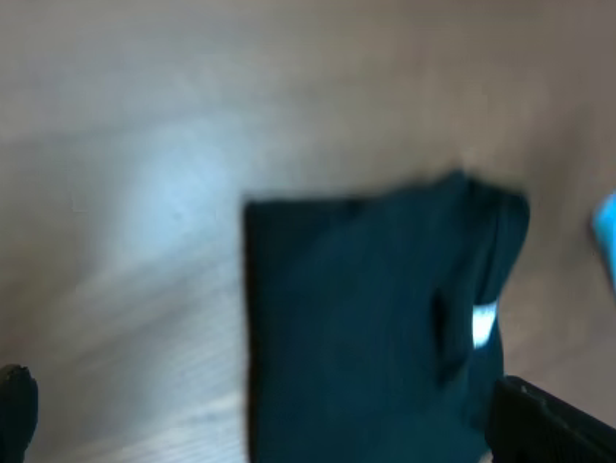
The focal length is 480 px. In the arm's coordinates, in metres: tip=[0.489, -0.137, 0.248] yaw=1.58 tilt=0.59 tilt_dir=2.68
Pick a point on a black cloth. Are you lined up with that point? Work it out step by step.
Black cloth: pixel (374, 269)
Where the gripper would land: (157, 293)
Error right in the picture ≈ 0.167 m
Error up in the picture ≈ 0.016 m
Picture right, in the arm's axes = (cos(yaw), sin(yaw)) = (cos(1.58), sin(1.58)) = (-0.009, 1.000)
Picture up, in the arm's axes = (-sin(yaw), cos(yaw)) = (-1.000, -0.009)
Move = error right × picture right + error up × picture up = 0.167 × (-0.009, 1.000) + 0.016 × (-1.000, -0.009) = (-0.018, 0.167) m
New position = tip + move = (0.489, -0.137) + (-0.018, 0.167) = (0.471, 0.030) m
Distance to move = √((-0.018)² + 0.167²) = 0.168 m
Lined up (within 0.02 m)? 0.168 ≥ 0.02, so no
